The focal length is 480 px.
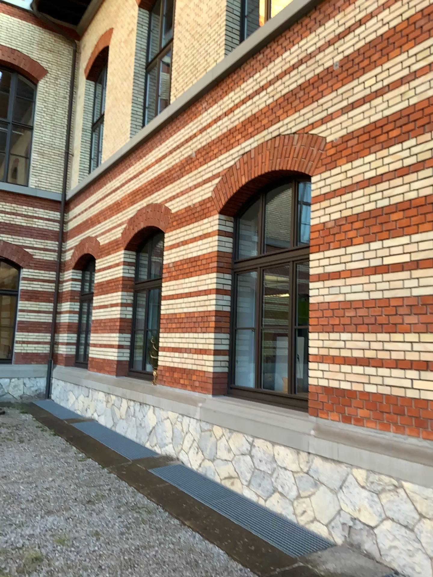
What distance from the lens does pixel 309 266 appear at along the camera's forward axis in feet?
15.4

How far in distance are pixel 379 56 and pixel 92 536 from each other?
4.74m

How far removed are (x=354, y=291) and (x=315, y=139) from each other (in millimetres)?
1615

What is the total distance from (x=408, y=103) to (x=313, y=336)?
7.13ft

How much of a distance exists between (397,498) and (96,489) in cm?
300

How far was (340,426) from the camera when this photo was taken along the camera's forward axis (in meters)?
4.16

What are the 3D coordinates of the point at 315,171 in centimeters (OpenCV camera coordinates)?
(99, -110, 475)

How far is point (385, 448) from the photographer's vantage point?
3756 mm

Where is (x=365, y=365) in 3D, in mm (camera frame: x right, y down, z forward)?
(1256, 695, 4016)

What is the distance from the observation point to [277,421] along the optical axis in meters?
4.77

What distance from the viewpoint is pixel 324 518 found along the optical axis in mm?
4090

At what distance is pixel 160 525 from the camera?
418 cm

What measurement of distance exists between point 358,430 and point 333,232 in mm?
1773

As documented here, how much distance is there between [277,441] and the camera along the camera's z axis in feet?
15.1

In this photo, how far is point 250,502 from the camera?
15.3 feet

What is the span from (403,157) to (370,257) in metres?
0.85

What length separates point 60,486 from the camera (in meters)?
4.98

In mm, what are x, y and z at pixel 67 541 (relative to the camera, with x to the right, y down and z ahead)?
(-1171, 2049, 3791)
